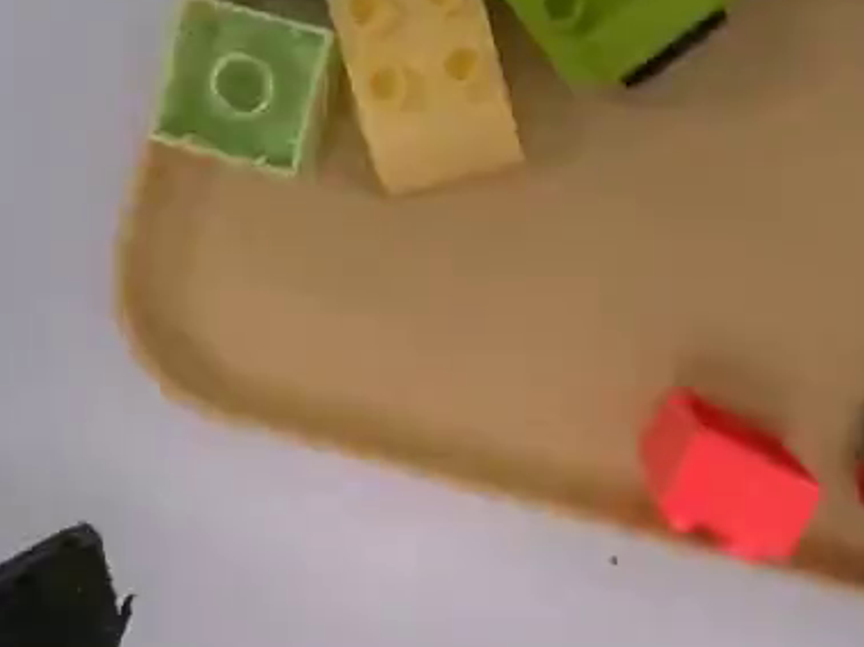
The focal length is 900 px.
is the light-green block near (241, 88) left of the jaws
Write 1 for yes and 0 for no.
1

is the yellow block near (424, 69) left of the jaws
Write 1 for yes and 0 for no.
1

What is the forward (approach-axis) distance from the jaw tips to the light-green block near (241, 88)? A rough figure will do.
approx. 12cm

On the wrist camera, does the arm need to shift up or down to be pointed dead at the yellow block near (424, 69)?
up

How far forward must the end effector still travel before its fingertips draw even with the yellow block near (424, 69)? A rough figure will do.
approx. 12cm

